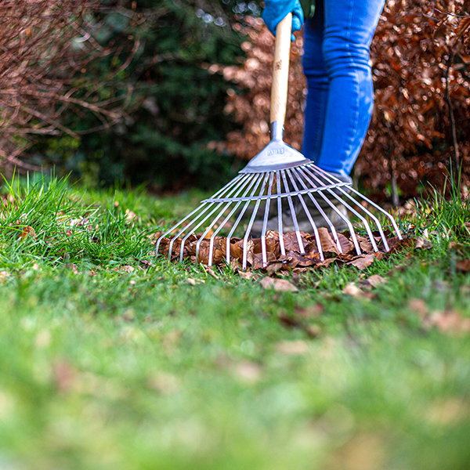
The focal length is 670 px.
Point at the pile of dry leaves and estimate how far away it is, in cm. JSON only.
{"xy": [290, 249], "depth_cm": 127.7}
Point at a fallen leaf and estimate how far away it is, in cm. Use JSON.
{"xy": [278, 284], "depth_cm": 110.5}
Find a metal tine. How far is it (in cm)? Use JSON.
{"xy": [251, 223], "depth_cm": 128.3}
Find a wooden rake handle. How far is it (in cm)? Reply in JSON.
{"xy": [281, 70], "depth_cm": 143.0}
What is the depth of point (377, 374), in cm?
81.3
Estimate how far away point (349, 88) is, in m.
1.41
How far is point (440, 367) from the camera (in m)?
0.82
